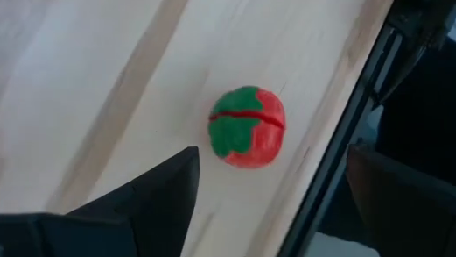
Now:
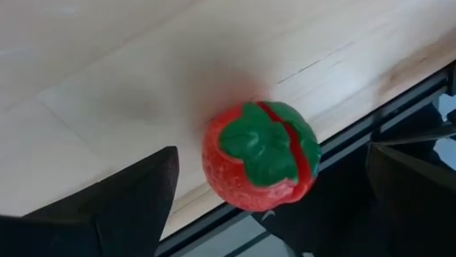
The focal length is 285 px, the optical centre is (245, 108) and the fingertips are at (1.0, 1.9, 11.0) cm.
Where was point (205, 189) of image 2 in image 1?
[280, 196]
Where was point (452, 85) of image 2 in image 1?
[402, 30]
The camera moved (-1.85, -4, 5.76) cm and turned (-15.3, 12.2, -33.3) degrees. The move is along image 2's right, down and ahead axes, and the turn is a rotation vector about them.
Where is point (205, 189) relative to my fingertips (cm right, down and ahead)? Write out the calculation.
In image 1: (280, 196)
Lens distortion: small
Corrected for the turn = (280, 196) rotated by (15.3, -12.2, 33.3) degrees = (191, 109)
Disparity in y = 109 - 189 = -80 px
Pixels from centre = 109 - 108 = 1 px
Depth = (focal length * move down - pixels from centre * move ahead) / disparity = (285 * (-4) - 1 * 5.76) / (-80) = (-1140 - 5.76) / (-80) = -1145.76 / (-80) = 14.3 cm
Right of the camera = (x - centre x) * depth / focal length = (205 - 245) * 14.3 / 285 = -2.0 cm
Down from the camera = (y - centre y) * depth / focal length = (189 - 108) * 14.3 / 285 = 4.1 cm
Offset = (right, down, depth) - fingertips = (-2.0, 4.1, 14.3) - (1.0, 1.9, 11.0) = (-3.0, 2.2, 3.3) cm
Between the fingers? no
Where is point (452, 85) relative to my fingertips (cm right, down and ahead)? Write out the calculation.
In image 1: (402, 30)
Lens distortion: small
Corrected for the turn = (402, 30) rotated by (15.3, -12.2, 33.3) degrees = (377, 41)
Disparity in x = 377 - 452 = -75 px
Pixels from centre = 377 - 245 = 132 px
Depth = (focal length * move right - pixels from centre * move ahead) / disparity = (285 * (-1.85) - 132 * 5.76) / (-75) = (-527.25 - 760.32) / (-75) = -1287.57 / (-75) = 17.2 cm
Right of the camera ≈ 12.7 cm
Down from the camera ≈ -1.4 cm
Offset = (right, down, depth) - fingertips = (12.7, -1.4, 17.2) - (1.0, 1.9, 11.0) = (11.7, -3.3, 6.2) cm
Between the fingers? no
